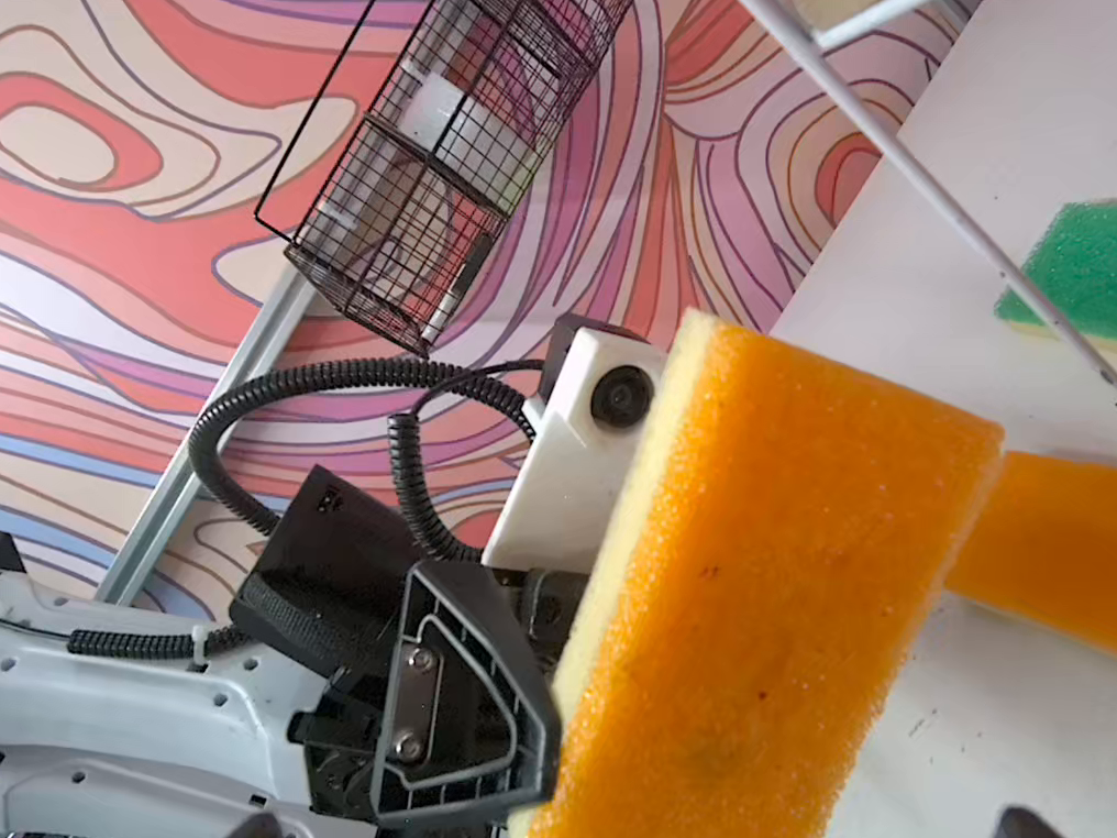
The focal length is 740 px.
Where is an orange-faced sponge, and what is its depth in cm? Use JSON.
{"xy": [804, 497], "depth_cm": 13.5}
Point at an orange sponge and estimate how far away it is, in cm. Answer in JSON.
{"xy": [1104, 552], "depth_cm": 28.7}
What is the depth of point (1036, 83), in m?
0.531
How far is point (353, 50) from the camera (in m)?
0.619
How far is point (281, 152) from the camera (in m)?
0.625
